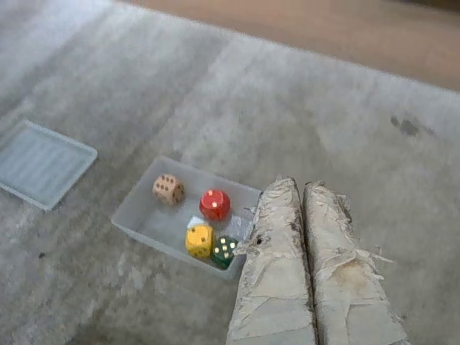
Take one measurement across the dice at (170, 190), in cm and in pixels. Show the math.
Physical size ≈ 6.9 cm
Edges: (157, 179), (181, 200)
Apparent size = √((181 - 157)² + (200 - 179)²) = 32 px
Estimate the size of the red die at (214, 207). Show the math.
Physical size ≈ 6.4 cm
Edges: (214, 189), (214, 220)
Apparent size = 220 - 189 = 31 px
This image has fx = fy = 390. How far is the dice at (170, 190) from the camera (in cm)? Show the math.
Depth = focal length × physical size / apparent size = 390 × 6.9 / 32 = 84.1 cm
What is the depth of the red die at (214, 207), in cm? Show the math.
Depth = focal length × physical size / apparent size = 390 × 6.4 / 31 = 80.5 cm
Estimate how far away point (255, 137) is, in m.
0.924
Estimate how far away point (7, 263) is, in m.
0.817
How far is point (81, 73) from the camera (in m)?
1.100
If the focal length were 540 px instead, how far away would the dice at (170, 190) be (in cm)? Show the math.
Depth = focal length × physical size / apparent size = 540 × 6.9 / 32 = 116.4 cm
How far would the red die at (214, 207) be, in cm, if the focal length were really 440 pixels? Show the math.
Depth = focal length × physical size / apparent size = 440 × 6.4 / 31 = 90.8 cm
